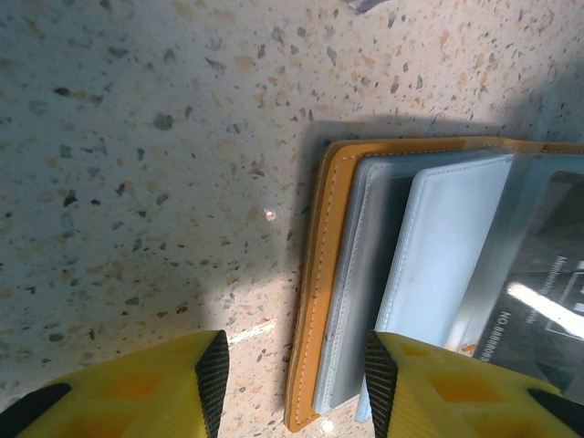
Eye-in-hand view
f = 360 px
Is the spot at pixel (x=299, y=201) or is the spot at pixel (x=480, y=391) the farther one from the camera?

spot at pixel (x=299, y=201)

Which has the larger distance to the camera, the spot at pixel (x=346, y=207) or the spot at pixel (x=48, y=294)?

spot at pixel (x=346, y=207)

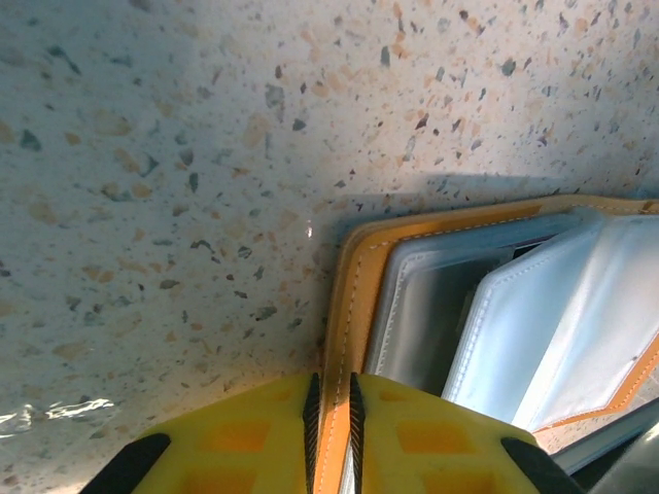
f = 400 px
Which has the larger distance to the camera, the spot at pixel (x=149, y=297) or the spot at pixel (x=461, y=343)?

spot at pixel (x=461, y=343)

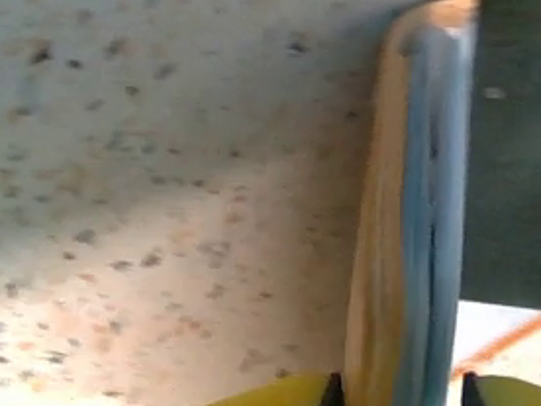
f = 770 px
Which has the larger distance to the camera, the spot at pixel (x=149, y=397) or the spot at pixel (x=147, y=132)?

spot at pixel (x=149, y=397)

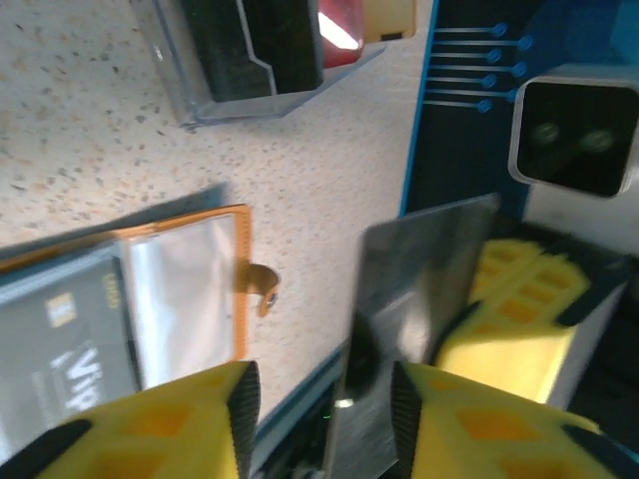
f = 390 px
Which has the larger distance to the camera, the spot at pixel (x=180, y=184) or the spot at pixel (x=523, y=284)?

spot at pixel (x=180, y=184)

